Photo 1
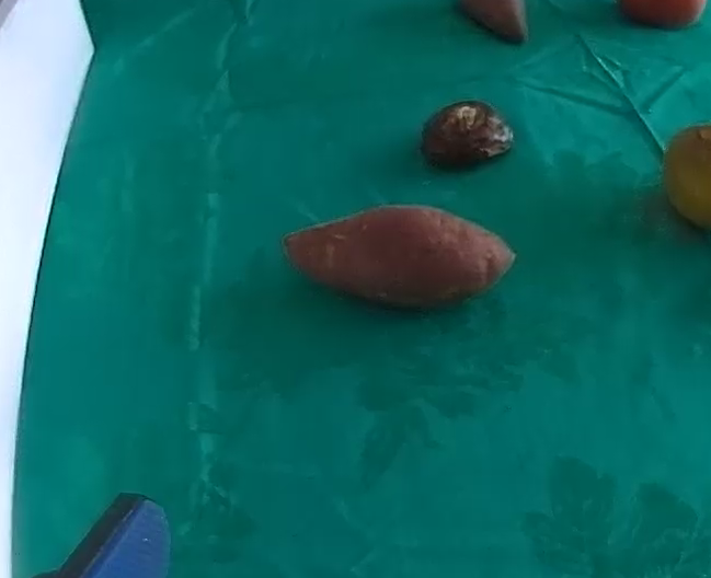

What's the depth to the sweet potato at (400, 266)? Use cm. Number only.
26.0
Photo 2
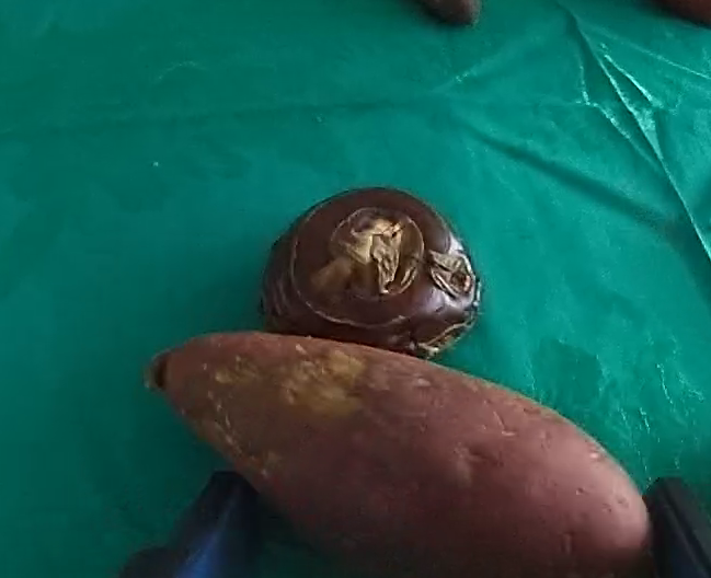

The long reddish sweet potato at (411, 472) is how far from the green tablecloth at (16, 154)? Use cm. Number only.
13.8
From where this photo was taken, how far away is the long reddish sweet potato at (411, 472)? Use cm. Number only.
9.1
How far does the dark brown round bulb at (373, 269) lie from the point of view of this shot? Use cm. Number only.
11.9
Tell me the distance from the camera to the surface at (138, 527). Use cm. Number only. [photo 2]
12.0
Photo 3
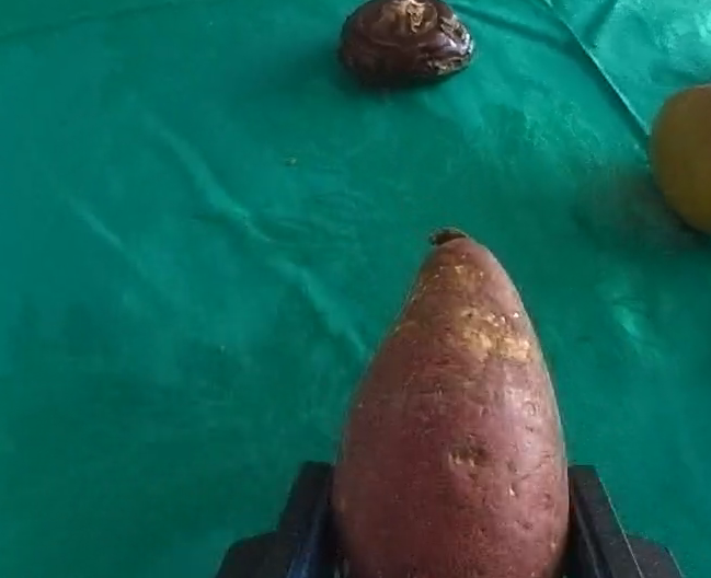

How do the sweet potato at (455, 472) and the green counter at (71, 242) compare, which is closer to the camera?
sweet potato
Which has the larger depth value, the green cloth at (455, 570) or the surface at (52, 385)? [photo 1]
surface at (52, 385)
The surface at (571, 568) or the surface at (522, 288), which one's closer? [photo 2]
surface at (571, 568)
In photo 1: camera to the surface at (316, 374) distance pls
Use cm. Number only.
26.5
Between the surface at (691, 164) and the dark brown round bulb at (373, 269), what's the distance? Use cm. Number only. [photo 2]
12.7
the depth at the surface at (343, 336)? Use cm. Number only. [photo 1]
27.5
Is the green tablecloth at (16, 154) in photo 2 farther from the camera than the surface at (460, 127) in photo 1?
no
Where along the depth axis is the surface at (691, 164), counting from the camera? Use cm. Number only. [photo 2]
18.8
